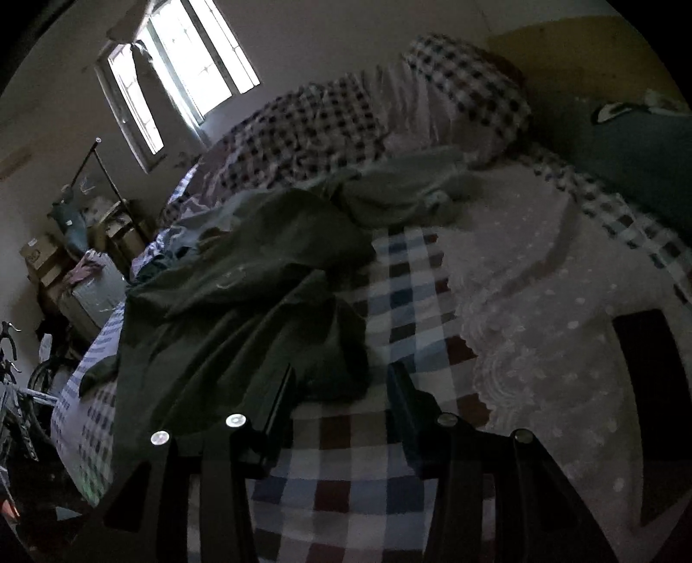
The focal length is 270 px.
What's nearer the camera in this picture, pixel [323, 329] or pixel [259, 238]? Pixel [323, 329].
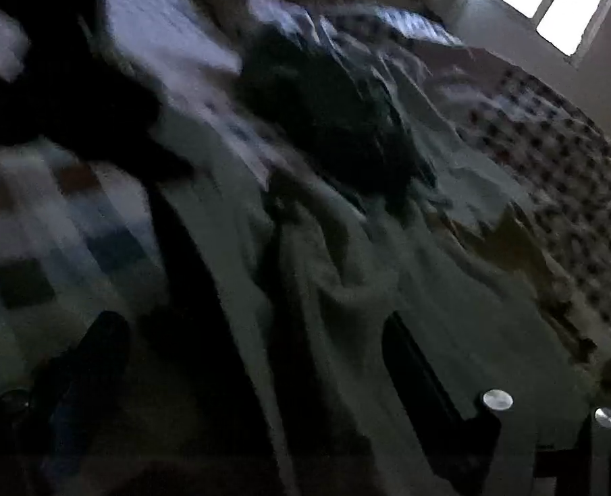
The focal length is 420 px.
What's nearer the camera in this picture, pixel [455, 272] or pixel [177, 369]? Pixel [177, 369].
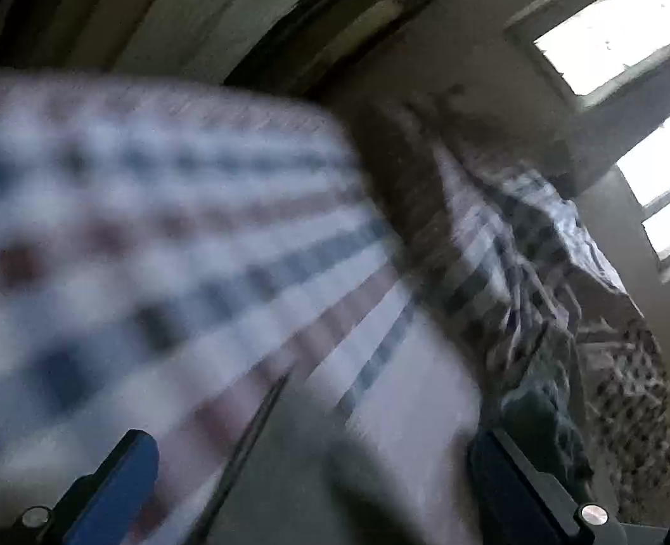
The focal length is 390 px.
What's nearer the camera in this picture, pixel [93, 511] or pixel [398, 450]? Pixel [93, 511].
